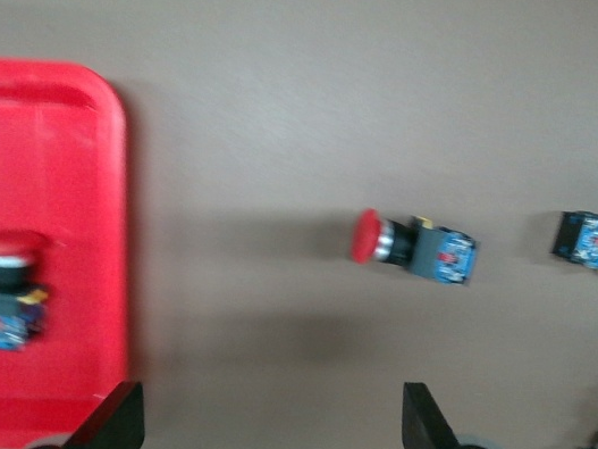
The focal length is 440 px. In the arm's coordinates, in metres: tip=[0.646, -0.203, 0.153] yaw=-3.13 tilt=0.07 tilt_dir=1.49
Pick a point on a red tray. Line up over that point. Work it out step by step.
Red tray: at (30, 132)
Spot straight below the gripper: (289, 277)
Gap right in the image ≈ -0.179 m
Gap up in the image ≈ 0.108 m
Image right, in the arm's axes = (cos(yaw), sin(yaw)) = (cos(-3.13), sin(-3.13)) = (-1.000, -0.012)
Image up, in the arm's axes = (-sin(yaw), cos(yaw)) = (0.012, -1.000)
Move = gap right × image right + gap up × image up = -0.179 × (-1.000, -0.012) + 0.108 × (0.012, -1.000) = (0.180, -0.106) m
Goal = tip + move = (0.646, -0.203) + (0.180, -0.106) = (0.826, -0.309) m
Distance to move = √(0.180² + (-0.106)²) = 0.209 m
Already lined up (within 0.02 m)? 0.209 ≥ 0.02, so no
